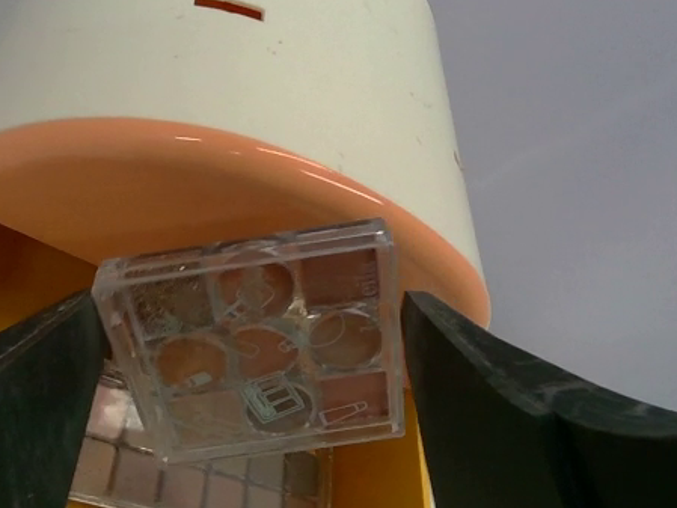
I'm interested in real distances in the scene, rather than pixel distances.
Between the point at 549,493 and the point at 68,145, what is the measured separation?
13.1cm

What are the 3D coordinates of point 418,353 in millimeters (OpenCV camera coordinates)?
(17, 22, 132)

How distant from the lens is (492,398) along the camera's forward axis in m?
0.089

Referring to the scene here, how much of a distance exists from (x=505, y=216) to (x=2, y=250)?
0.466 meters

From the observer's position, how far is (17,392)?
93mm

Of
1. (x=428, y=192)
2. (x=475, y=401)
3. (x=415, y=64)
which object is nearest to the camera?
(x=475, y=401)

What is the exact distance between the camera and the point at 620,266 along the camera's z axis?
0.549 meters

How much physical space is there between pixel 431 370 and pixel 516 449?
4.1 cm

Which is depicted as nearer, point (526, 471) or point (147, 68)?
point (526, 471)

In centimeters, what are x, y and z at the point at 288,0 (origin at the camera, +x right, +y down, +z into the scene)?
(-1.7, -8.4, 19.3)

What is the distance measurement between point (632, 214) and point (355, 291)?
461 mm

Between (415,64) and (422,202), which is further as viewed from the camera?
(415,64)

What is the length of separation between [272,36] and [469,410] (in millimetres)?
129

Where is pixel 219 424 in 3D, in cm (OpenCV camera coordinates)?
(-3.2, 4.5, 15.7)

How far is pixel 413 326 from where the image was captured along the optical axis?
0.137 m

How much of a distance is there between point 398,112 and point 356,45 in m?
0.027

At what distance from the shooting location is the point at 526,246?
58.6cm

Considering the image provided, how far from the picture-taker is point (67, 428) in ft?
0.378

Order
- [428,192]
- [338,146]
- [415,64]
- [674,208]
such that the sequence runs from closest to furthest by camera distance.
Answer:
[338,146], [428,192], [415,64], [674,208]

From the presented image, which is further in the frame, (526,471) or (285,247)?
(285,247)

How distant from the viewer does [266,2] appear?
18.6cm

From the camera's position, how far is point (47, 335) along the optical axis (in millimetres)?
105

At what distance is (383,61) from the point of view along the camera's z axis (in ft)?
0.696
